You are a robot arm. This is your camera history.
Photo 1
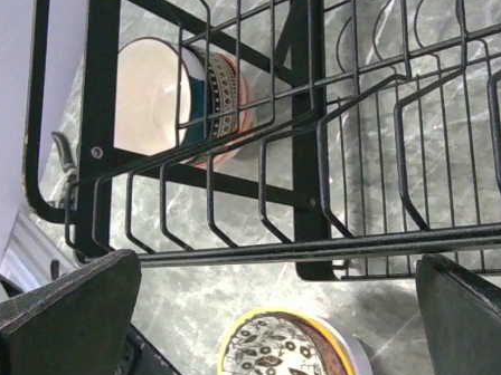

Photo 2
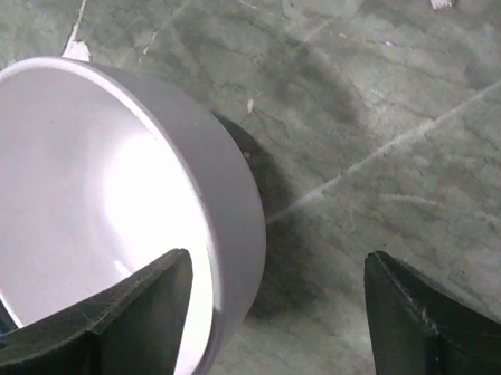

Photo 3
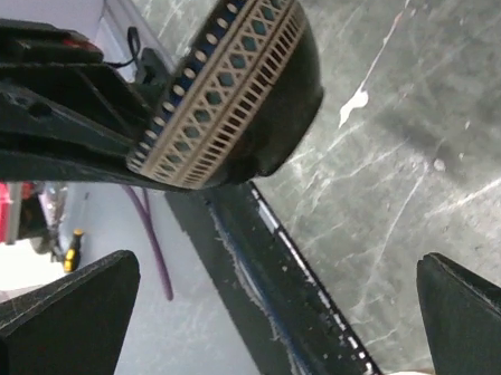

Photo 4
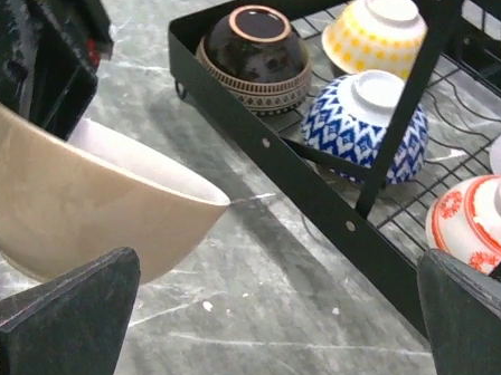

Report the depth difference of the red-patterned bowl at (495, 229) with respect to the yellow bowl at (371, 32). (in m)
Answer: -0.145 m.
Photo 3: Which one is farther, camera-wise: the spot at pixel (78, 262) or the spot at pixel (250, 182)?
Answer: The spot at pixel (78, 262).
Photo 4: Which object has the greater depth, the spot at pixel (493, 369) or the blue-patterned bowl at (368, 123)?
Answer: The blue-patterned bowl at (368, 123).
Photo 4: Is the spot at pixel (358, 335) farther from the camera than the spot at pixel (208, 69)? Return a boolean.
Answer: False
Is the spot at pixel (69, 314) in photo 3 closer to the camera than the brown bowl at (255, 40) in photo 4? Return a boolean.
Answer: True
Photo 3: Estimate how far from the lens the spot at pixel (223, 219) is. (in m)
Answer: 0.479 m.
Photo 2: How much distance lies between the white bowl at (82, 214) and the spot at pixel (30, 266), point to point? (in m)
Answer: 0.027 m.
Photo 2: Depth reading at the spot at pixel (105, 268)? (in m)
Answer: 0.205 m.
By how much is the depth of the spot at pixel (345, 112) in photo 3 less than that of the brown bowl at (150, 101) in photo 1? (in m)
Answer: 0.086 m.
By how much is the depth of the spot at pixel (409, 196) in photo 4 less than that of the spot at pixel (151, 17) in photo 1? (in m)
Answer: 0.242 m.
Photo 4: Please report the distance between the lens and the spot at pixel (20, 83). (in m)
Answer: 0.200 m.
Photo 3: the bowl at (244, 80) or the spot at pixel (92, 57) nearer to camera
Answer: The bowl at (244, 80).
